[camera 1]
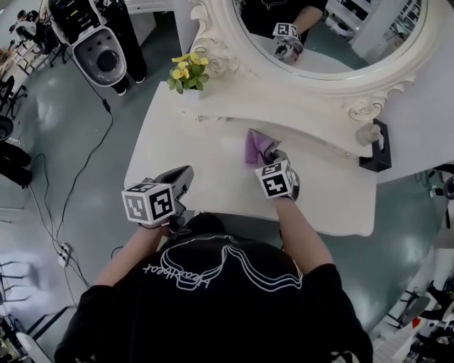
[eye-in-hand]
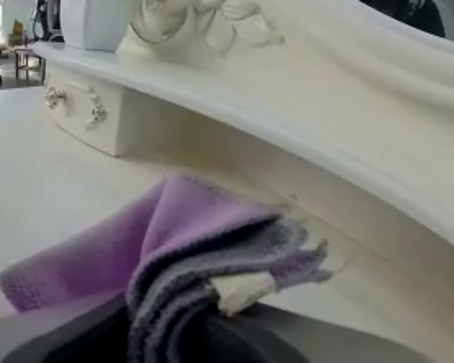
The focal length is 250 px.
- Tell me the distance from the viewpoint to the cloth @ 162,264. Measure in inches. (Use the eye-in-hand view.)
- 3.3 in
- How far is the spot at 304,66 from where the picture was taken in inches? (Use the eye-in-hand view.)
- 8.7 in
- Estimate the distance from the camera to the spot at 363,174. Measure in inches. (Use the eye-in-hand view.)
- 4.9 in
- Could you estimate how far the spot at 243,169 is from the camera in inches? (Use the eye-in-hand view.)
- 10.9 in
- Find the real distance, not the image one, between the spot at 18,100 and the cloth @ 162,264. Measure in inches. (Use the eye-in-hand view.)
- 14.7 in
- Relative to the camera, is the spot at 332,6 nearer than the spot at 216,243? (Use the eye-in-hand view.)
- no
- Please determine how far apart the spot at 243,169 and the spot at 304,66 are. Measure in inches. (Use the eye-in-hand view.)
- 4.8 in
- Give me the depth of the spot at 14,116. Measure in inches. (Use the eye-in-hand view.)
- 9.0 in
